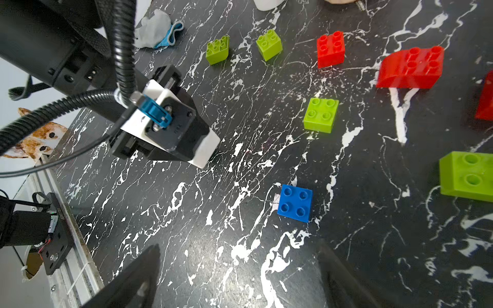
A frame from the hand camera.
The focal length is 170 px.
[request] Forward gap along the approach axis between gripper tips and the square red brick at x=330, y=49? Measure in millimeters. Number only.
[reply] 198
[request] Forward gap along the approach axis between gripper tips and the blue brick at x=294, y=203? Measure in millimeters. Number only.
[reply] 81
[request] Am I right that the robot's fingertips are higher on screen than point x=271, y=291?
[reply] yes
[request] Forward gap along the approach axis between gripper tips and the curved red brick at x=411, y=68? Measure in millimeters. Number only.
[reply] 132
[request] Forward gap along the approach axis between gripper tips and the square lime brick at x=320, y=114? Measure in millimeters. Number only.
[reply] 139
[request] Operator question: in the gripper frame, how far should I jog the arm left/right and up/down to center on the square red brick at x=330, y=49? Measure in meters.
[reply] 0.117 right, 0.103 up
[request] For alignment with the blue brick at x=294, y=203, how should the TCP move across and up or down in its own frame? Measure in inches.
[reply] 2.3 right, 1.4 down
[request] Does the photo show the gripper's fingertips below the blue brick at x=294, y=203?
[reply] yes
